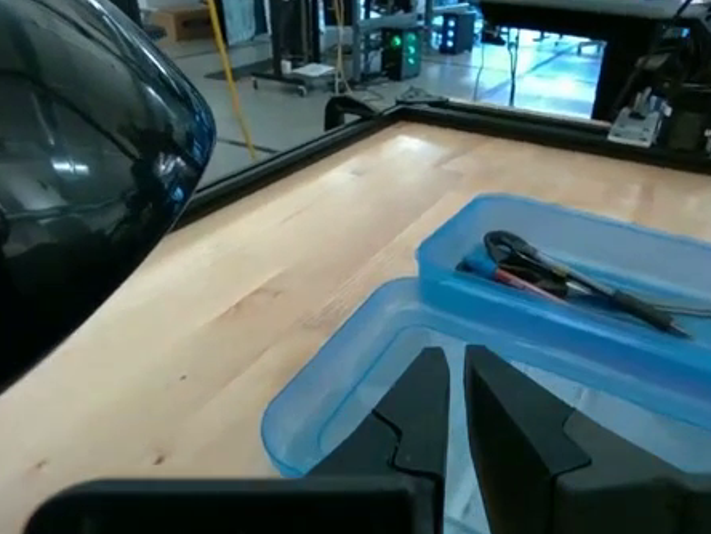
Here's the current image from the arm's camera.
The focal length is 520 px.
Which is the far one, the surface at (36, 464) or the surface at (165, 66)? the surface at (36, 464)
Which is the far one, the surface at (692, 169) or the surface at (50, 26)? the surface at (692, 169)
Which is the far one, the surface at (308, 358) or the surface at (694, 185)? the surface at (694, 185)
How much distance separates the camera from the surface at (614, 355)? about 272 mm
